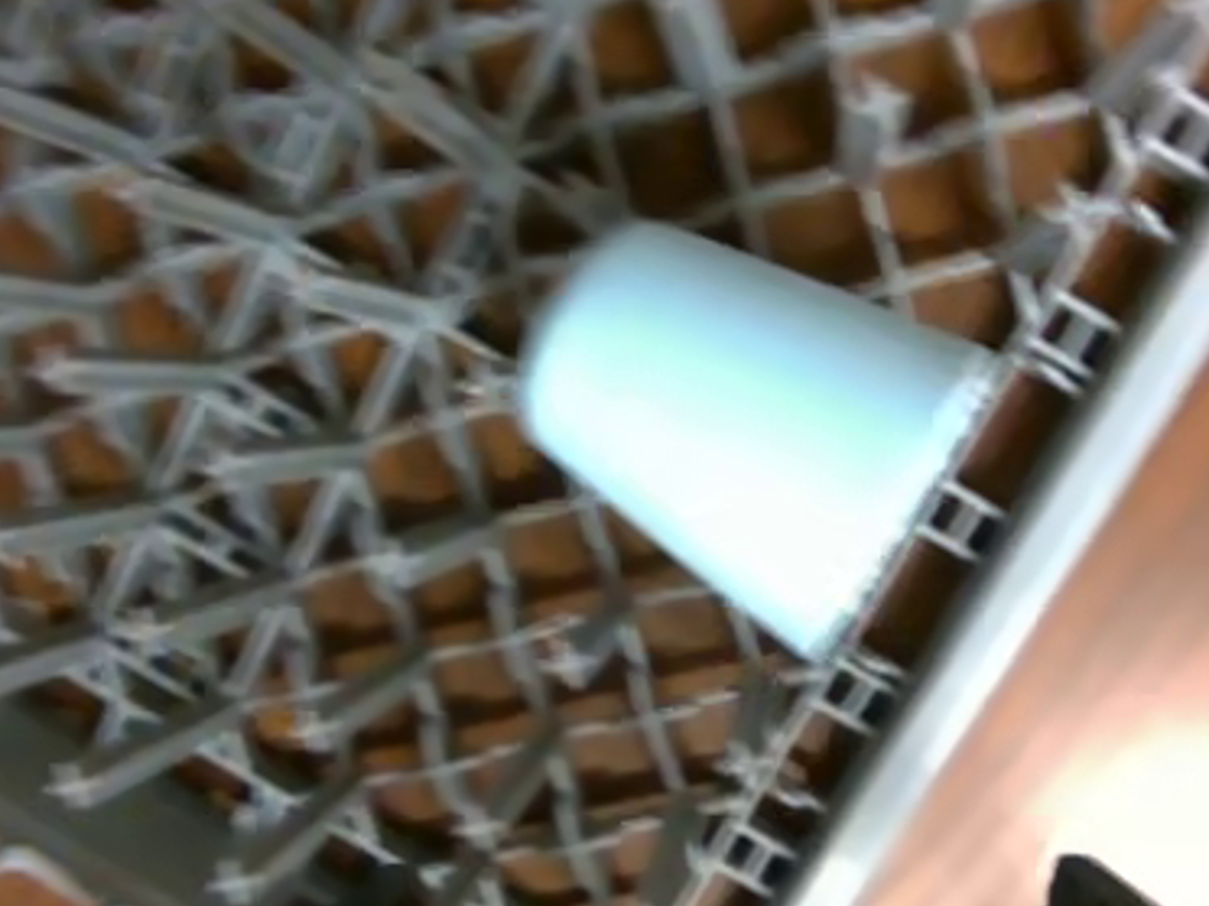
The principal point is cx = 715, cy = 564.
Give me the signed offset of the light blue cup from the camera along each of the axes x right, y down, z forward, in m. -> (0.005, -0.027, 0.206)
